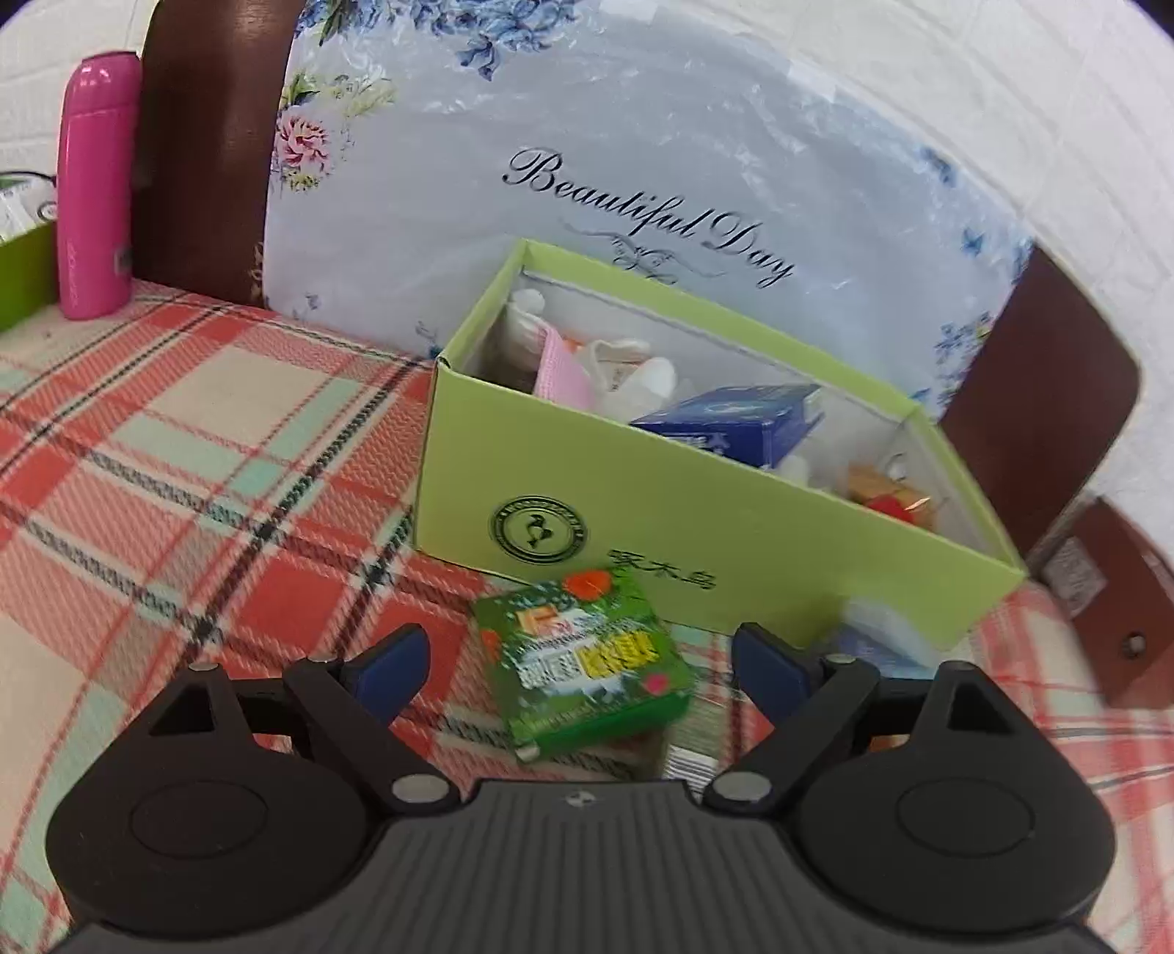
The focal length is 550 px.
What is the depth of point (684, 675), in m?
0.166
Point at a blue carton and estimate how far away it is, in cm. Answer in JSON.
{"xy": [734, 419], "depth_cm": 22.6}
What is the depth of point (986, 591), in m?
0.204
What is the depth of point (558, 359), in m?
0.191
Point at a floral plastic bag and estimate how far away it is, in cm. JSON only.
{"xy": [661, 147], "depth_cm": 24.9}
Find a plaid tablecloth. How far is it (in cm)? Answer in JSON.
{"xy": [184, 456], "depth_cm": 20.4}
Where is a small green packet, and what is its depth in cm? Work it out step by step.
Pixel: (580, 661)
Edges: (489, 682), (673, 638)
Size in pixels = sqrt((673 - 489)^2 + (682 - 638)^2) = 189 px
Actual size ≈ 6.2 cm
Distance = focal length * actual size / size in pixels = 550 * 6.2 / 189 = 18.0 cm
